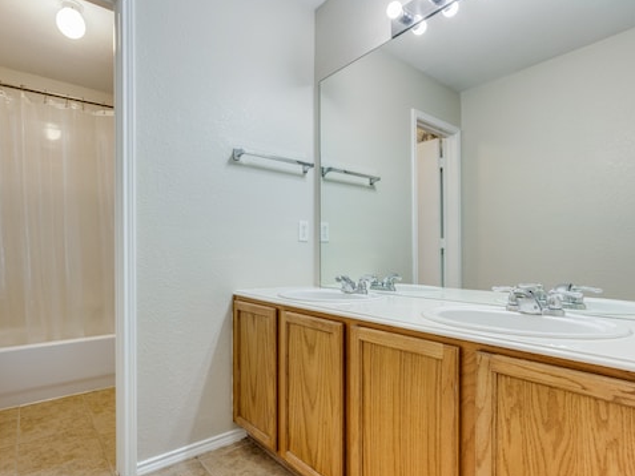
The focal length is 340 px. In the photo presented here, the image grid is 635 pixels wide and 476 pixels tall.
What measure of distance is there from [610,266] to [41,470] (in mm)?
2264

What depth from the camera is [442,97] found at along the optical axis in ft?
5.19

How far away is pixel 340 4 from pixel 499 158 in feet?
4.18

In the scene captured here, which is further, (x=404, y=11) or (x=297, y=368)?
(x=404, y=11)

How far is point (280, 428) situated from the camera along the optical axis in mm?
1354

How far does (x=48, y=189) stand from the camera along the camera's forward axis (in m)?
2.27

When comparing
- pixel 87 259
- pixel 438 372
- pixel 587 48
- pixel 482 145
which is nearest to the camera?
pixel 438 372

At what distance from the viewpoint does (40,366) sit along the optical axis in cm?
197

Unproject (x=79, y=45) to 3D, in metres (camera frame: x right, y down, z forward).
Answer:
(-1.54, -1.23, 2.07)

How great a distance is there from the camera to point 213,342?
1.57 m

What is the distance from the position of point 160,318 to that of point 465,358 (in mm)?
1179

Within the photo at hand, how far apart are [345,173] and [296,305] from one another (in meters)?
0.95

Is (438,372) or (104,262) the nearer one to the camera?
(438,372)

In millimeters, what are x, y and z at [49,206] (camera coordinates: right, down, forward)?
(-1963, -229, 2274)

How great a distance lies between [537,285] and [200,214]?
134 cm

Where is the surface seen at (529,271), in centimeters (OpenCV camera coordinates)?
(74, 13, 131)

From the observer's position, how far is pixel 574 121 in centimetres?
123

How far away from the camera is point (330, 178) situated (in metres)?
2.03

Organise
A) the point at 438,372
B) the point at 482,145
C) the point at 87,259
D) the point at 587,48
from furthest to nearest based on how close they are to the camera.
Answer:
the point at 87,259 > the point at 482,145 > the point at 587,48 > the point at 438,372

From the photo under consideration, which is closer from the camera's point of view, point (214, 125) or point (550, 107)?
point (550, 107)

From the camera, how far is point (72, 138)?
2.39 m

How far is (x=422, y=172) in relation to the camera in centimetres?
165

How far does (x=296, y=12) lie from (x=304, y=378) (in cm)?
198
